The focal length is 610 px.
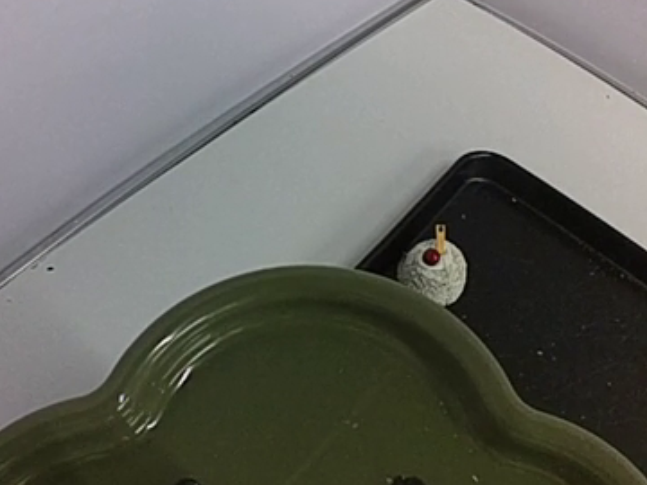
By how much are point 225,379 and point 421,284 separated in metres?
0.318

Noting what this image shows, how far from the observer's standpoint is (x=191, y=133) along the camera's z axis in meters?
0.580

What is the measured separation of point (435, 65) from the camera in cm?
67.2

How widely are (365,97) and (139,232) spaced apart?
276mm

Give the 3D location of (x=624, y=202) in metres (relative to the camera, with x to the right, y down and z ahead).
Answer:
(0.311, -0.037, 0.579)

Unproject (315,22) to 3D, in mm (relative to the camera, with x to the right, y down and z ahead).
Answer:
(-8, -242, 642)

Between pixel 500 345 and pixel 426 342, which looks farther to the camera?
pixel 500 345

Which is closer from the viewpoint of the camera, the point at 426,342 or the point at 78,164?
the point at 426,342

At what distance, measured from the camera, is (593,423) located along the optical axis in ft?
1.427

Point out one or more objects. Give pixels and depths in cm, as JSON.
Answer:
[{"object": "olive-green three-tier scalloped stand", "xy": [338, 401], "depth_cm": 16.9}]

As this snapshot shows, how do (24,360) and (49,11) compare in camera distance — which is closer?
(49,11)

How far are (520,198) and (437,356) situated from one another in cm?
42.7

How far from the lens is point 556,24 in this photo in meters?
0.742

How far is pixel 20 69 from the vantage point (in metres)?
0.375

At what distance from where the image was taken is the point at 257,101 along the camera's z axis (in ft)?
2.014

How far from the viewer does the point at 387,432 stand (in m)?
0.165

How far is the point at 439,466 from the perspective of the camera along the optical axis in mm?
158

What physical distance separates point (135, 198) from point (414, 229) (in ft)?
0.788
